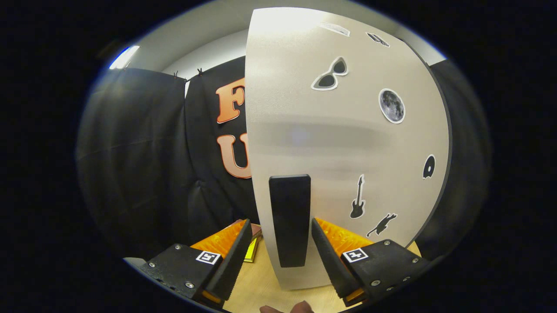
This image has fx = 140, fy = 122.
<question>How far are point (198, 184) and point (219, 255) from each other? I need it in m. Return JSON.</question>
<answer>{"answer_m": 1.167}</answer>
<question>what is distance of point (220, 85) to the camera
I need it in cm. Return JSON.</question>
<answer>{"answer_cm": 85.2}</answer>
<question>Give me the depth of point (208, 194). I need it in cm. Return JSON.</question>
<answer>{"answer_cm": 103.4}</answer>
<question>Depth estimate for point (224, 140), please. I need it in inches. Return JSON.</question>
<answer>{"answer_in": 35.8}</answer>
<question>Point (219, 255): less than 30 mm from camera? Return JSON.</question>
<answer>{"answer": false}</answer>
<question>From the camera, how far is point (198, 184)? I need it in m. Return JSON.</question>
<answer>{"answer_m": 1.024}</answer>
